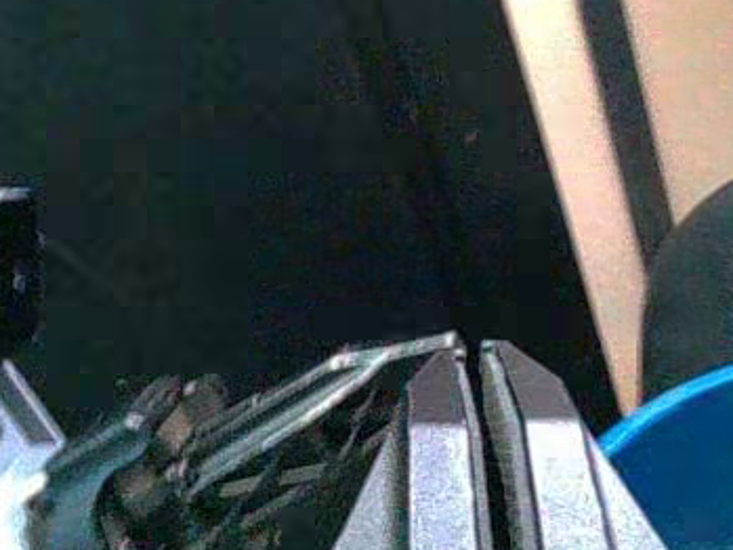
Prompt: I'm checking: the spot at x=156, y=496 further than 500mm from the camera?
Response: No.

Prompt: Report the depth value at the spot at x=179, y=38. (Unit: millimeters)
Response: Maybe 478mm.

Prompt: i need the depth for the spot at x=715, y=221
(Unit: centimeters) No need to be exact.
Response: 55cm.

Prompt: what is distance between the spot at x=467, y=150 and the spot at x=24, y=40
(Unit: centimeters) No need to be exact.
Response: My estimate is 27cm.

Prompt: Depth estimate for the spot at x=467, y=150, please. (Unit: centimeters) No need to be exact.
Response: Maybe 56cm.

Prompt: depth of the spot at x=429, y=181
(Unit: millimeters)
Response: It's about 550mm away.

